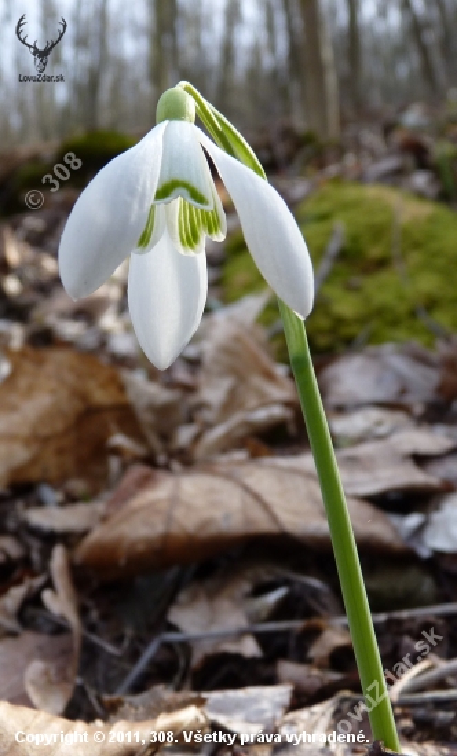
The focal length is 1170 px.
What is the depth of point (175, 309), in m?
0.146
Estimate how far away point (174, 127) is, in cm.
13.2
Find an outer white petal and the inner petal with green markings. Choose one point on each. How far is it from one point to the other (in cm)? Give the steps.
Outer white petal: at (267, 231), depth ≈ 12.4 cm
Inner petal with green markings: at (183, 197), depth ≈ 13.2 cm
Gap across the image ≈ 1.0 cm
Depth gap = 13.2 - 12.4 = 0.8 cm
Total distance = √(gap across the image² + depth gap²) = √(1.0² + 0.8²) = 1.3 cm
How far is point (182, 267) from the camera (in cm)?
14.7
